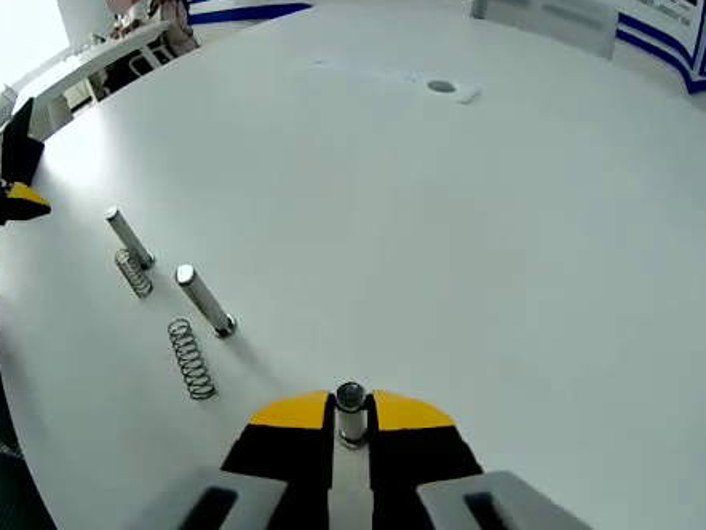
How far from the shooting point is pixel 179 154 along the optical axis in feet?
1.09

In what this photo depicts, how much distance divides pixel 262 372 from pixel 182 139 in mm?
314

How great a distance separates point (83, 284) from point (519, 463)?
0.34 m

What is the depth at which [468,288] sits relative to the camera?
0.21 metres

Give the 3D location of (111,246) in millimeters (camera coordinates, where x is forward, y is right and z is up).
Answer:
(252, -221, 12)

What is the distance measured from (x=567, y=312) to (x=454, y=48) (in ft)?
1.76

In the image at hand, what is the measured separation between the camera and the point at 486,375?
0.17 m

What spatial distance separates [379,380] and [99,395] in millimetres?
185

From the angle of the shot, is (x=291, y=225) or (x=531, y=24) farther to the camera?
(x=531, y=24)

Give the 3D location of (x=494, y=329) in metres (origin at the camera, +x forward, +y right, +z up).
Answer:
(0.187, 0.084, -0.040)

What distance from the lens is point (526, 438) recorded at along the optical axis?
5.73 inches

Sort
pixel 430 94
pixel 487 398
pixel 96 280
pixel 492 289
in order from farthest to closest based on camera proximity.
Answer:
1. pixel 430 94
2. pixel 96 280
3. pixel 492 289
4. pixel 487 398

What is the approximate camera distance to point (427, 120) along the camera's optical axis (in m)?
0.34

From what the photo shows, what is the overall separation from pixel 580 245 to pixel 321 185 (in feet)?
0.71

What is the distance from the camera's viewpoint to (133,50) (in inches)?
54.77

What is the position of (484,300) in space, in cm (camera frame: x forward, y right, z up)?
(19.9, 8.2, -2.3)

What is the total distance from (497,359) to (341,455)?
0.10m

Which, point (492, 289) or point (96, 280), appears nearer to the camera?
point (492, 289)

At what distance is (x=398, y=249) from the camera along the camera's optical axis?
0.753 feet

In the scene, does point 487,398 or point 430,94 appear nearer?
point 487,398

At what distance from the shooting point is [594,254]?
21.2cm

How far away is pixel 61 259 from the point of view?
247 mm

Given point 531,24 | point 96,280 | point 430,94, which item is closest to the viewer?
point 96,280
